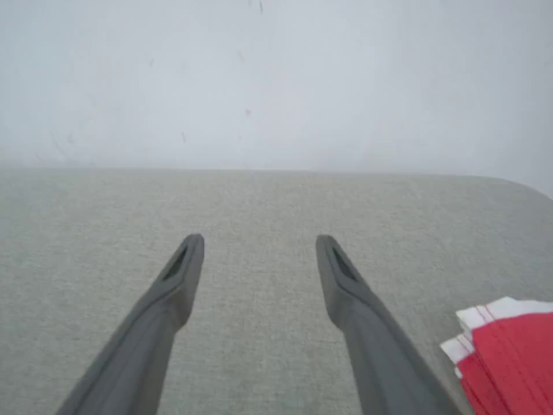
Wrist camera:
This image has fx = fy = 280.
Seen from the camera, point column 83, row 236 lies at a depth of 0.266 m.
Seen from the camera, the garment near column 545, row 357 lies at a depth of 0.153 m.
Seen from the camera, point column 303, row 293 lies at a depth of 0.225 m.
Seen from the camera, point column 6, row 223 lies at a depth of 0.280 m.
